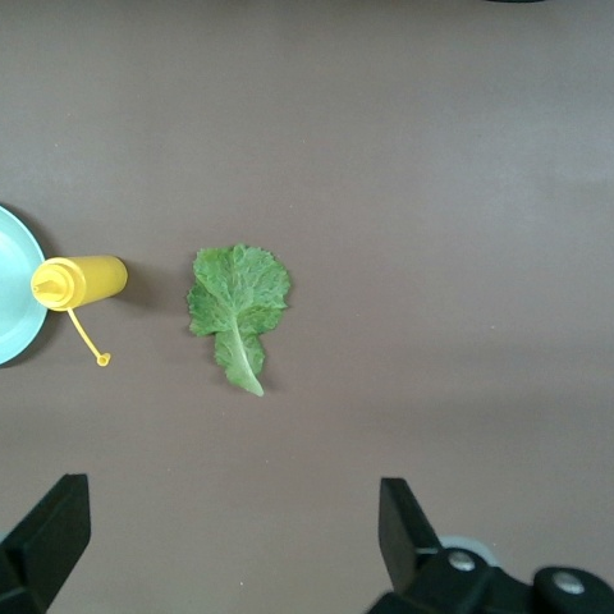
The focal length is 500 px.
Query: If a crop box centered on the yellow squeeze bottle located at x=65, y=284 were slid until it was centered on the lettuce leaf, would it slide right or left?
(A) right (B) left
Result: A
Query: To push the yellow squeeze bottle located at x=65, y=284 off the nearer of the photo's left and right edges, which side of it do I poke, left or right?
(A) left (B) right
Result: B
